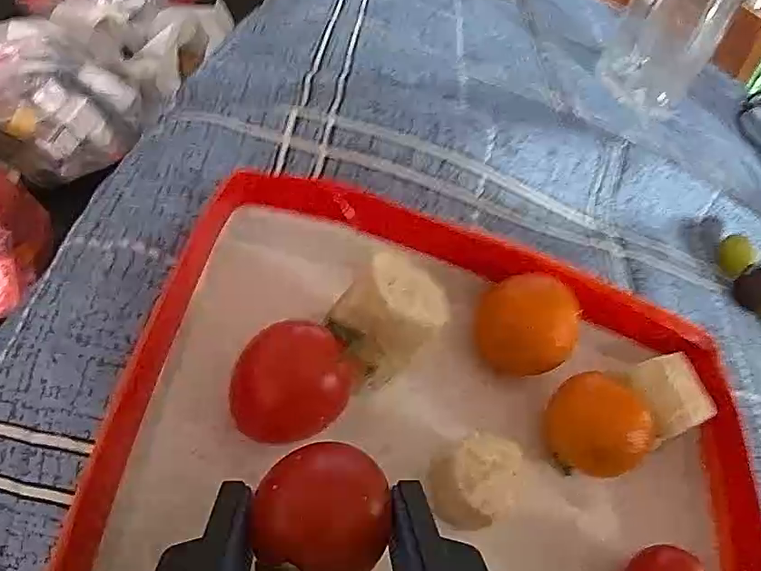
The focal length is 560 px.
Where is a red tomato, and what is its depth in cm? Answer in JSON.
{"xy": [320, 530], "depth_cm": 10.2}
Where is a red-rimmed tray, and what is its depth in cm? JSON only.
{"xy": [438, 231], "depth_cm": 17.9}
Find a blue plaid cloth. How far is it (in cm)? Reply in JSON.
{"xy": [393, 58], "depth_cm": 29.4}
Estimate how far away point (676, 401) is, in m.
0.160
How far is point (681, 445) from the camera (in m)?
0.183
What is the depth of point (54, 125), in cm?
55.6
